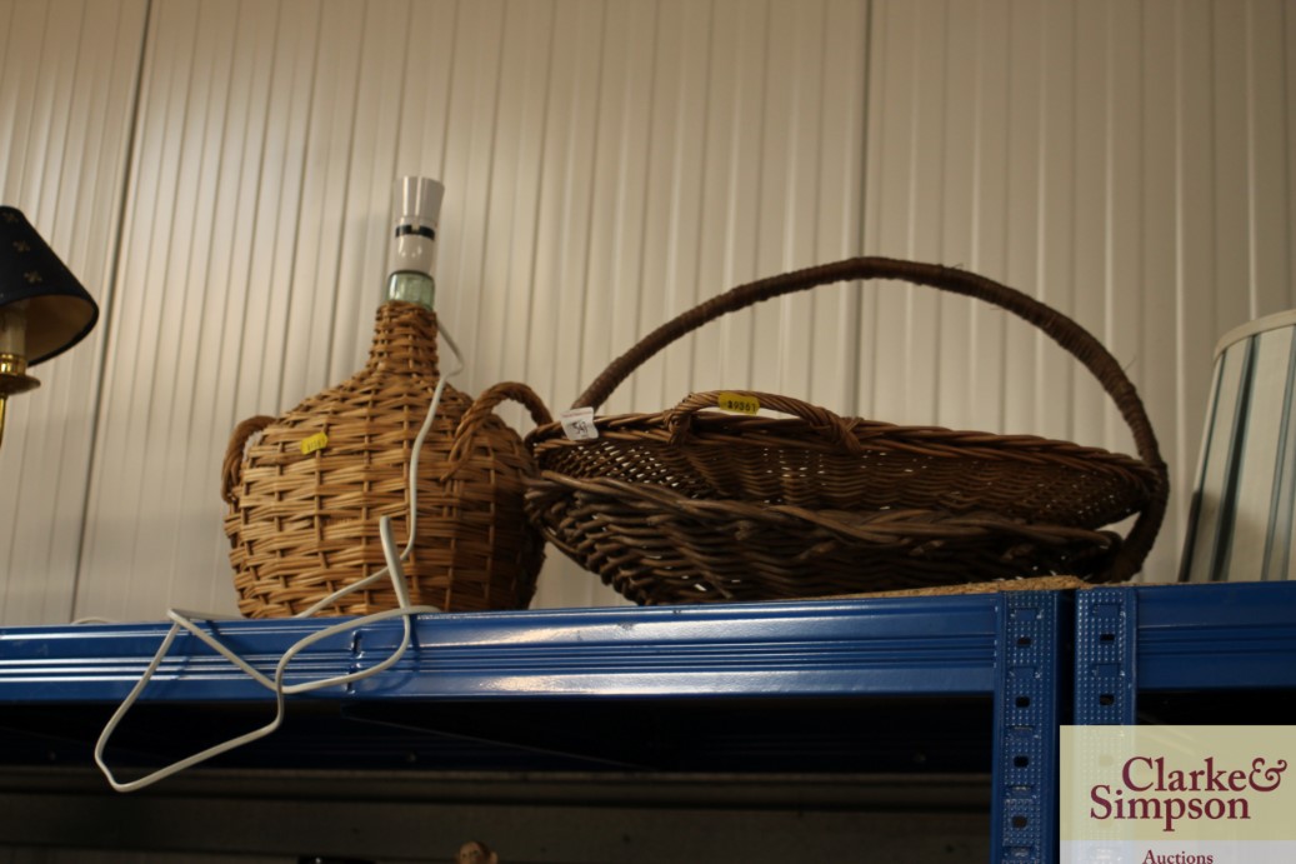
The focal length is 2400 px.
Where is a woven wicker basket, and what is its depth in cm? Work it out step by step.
Pixel: (839, 482)
Opposite edges: (528, 492), (1165, 477)
Apparent size = √((1165 - 528)² + (492 - 477)²) = 637 px
True size ≈ 47.9 cm
Depth = focal length × true size / apparent size = 2400 × 47.9 / 637 = 180.5 cm
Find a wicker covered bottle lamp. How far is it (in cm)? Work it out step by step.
Pixel: (366, 470)
Opposite edges: (340, 614), (441, 185)
Apparent size = √((441 - 340)² + (614 - 185)²) = 441 px
True size ≈ 38.7 cm
Depth = focal length × true size / apparent size = 2400 × 38.7 / 441 = 210.6 cm
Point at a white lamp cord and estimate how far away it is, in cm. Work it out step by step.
Pixel: (305, 642)
Opposite edges: (118, 789), (460, 369)
Apparent size = √((460 - 118)² + (789 - 369)²) = 542 px
True size ≈ 41.2 cm
Depth = focal length × true size / apparent size = 2400 × 41.2 / 542 = 182.4 cm
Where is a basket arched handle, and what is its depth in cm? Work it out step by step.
Pixel: (942, 283)
Opposite edges: (662, 324), (1150, 423)
Apparent size = √((1150 - 662)² + (423 - 324)²) = 498 px
True size ≈ 42.4 cm
Depth = focal length × true size / apparent size = 2400 × 42.4 / 498 = 204.3 cm
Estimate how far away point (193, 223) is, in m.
2.75
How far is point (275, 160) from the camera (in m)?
2.72
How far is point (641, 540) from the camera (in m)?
1.83
